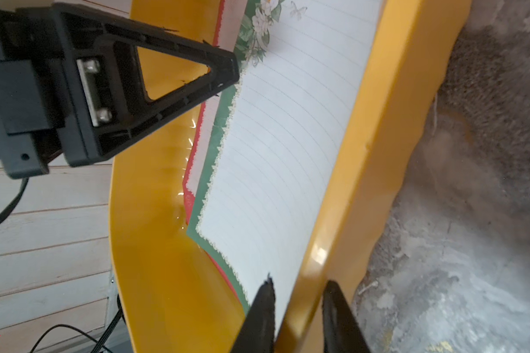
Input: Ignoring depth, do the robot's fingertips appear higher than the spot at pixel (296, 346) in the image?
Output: Yes.
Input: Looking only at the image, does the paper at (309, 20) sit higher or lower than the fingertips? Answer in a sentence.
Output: The paper at (309, 20) is higher in the image.
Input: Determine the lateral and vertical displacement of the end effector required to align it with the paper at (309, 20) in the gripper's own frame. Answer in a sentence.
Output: Correction is 0.4 cm to the right and 6.8 cm up.
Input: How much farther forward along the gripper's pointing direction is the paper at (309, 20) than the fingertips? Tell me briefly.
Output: About 11.4 cm along the axis.
